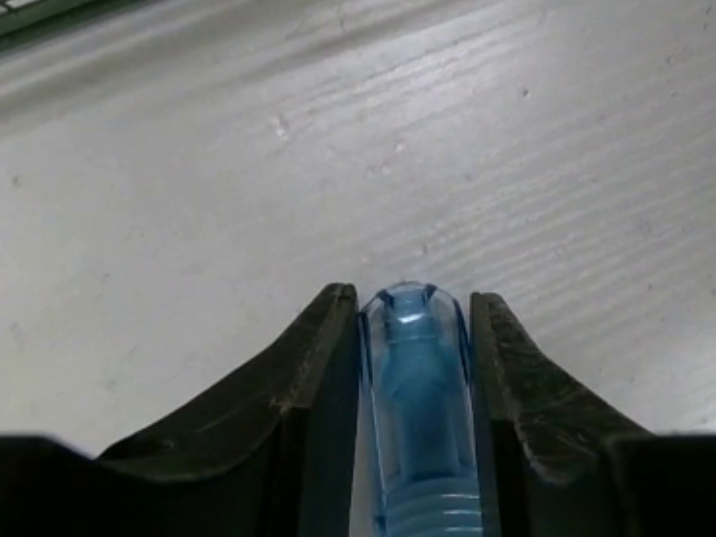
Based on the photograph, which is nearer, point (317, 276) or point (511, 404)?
point (511, 404)

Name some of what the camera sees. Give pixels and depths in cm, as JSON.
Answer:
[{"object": "blue translucent pen", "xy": [418, 483], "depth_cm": 14.0}]

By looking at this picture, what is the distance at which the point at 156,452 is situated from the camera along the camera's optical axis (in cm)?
7.5

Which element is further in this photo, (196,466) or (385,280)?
(385,280)

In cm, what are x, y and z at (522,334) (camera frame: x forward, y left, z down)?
(11.5, -2.5, 1.0)

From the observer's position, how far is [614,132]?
0.489ft

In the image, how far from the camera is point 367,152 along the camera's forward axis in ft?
0.504

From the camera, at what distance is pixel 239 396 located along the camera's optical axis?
0.094m

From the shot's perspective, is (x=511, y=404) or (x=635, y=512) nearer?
(x=635, y=512)

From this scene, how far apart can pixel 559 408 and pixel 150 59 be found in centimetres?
11.3

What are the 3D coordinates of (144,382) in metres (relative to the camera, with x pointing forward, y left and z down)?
(0.160, 0.042, 0.023)

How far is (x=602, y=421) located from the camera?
0.264ft

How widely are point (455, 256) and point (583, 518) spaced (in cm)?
11.1

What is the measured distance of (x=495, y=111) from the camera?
0.495ft

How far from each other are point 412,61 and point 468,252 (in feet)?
0.133

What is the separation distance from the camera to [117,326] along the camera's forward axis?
160 millimetres

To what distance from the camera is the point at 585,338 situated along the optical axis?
152mm

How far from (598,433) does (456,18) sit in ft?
0.329
